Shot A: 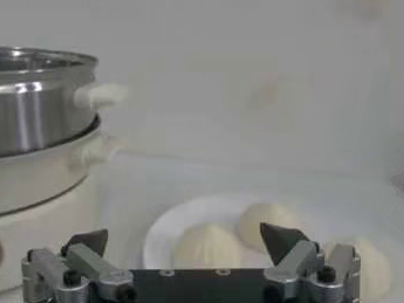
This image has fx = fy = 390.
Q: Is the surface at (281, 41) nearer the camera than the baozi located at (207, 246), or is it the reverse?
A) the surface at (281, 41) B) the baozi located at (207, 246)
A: B) the baozi located at (207, 246)
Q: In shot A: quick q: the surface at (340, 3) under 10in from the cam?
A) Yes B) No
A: B) No
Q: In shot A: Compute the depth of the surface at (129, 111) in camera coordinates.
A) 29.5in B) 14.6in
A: A) 29.5in
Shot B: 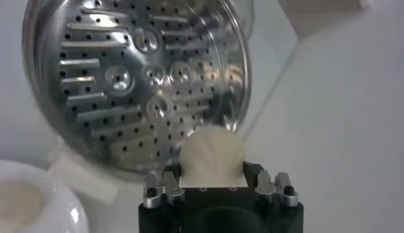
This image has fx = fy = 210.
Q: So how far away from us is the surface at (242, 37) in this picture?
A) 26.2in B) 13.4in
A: B) 13.4in
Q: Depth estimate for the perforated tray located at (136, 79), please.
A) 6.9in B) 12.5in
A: B) 12.5in
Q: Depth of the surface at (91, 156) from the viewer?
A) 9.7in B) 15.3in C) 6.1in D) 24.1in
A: A) 9.7in
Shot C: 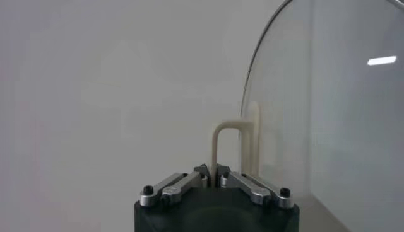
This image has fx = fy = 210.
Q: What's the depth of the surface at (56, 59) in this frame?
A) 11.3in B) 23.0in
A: B) 23.0in
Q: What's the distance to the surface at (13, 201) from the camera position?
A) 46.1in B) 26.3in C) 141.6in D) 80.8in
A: B) 26.3in
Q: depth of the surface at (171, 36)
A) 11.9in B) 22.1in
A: B) 22.1in
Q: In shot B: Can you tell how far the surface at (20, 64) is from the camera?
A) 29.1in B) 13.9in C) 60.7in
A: B) 13.9in
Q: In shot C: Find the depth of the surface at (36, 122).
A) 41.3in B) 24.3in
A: B) 24.3in
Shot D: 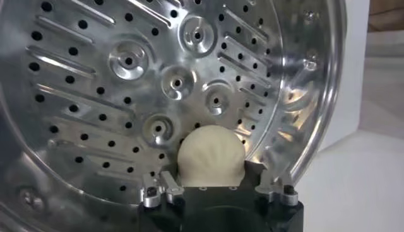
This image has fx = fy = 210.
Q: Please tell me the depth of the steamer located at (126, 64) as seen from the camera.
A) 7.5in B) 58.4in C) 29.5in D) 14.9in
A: A) 7.5in
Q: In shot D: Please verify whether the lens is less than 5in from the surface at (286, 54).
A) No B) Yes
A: A) No
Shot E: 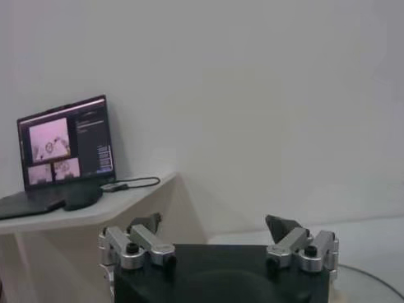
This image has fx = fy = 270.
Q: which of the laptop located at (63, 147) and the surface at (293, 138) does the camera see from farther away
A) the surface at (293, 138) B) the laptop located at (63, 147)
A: B) the laptop located at (63, 147)
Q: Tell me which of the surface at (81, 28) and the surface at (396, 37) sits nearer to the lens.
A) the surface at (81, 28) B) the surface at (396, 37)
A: B) the surface at (396, 37)
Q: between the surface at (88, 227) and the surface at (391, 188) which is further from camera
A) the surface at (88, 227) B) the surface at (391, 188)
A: A) the surface at (88, 227)
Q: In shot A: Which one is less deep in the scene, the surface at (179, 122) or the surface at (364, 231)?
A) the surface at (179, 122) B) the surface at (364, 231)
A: B) the surface at (364, 231)
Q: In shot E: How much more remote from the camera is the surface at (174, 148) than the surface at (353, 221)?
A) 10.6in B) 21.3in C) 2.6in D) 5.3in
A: D) 5.3in
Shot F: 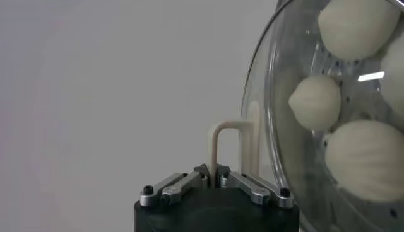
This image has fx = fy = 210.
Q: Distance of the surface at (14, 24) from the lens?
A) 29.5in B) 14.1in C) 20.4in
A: C) 20.4in
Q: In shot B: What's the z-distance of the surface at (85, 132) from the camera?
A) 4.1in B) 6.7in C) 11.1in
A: C) 11.1in
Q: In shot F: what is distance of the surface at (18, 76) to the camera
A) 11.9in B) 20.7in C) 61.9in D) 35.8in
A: B) 20.7in
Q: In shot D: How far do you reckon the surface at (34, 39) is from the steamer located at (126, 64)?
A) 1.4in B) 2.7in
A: B) 2.7in
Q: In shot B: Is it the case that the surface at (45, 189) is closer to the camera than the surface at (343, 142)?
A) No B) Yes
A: B) Yes
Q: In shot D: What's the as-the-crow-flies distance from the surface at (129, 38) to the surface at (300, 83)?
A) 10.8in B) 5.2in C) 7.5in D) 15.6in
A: C) 7.5in
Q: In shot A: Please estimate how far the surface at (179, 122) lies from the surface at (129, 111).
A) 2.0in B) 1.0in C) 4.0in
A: C) 4.0in
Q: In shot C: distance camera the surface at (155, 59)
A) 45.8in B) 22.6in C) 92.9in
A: B) 22.6in
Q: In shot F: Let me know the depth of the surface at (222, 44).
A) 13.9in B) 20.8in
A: B) 20.8in
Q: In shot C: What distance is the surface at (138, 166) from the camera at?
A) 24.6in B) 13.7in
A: A) 24.6in
